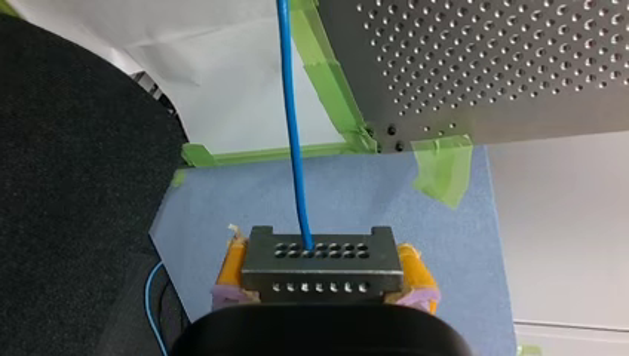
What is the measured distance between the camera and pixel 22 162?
0.542 metres

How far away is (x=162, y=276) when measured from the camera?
3.044ft

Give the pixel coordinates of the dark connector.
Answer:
(322, 279)

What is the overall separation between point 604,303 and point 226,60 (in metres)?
0.747

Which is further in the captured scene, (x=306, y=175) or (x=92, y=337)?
(x=306, y=175)

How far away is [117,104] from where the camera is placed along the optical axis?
63.0 centimetres

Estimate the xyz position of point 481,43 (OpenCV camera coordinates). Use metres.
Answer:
(0.158, -0.141, 0.431)

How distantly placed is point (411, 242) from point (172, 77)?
1.557 ft

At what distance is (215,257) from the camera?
893 mm

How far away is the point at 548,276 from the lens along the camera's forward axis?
789mm

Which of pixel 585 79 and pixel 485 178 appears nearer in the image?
pixel 585 79

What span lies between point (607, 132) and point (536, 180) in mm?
143

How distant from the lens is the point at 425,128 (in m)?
0.541

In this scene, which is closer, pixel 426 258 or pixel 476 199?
pixel 476 199

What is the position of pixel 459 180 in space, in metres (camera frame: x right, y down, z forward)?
(0.172, -0.013, 0.539)

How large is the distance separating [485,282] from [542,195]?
21.4 cm

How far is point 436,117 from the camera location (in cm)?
52.2

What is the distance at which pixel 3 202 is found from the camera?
1.719ft
